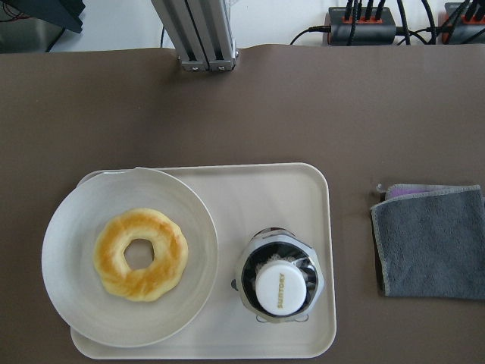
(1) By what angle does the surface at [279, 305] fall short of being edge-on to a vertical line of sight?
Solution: 88 degrees
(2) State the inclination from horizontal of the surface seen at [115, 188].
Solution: 32 degrees
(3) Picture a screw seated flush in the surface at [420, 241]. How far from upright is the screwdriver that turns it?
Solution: 1 degree
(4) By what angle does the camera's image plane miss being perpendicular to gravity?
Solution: 7 degrees
